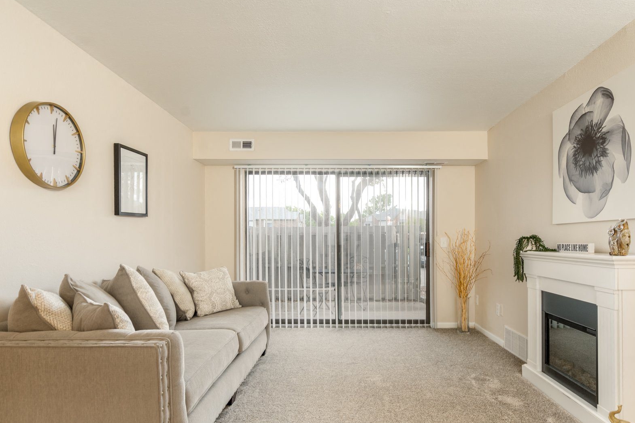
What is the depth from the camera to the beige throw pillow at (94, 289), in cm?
230.3
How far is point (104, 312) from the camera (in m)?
1.980
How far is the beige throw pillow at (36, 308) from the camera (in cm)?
199.6
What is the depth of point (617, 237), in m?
2.381
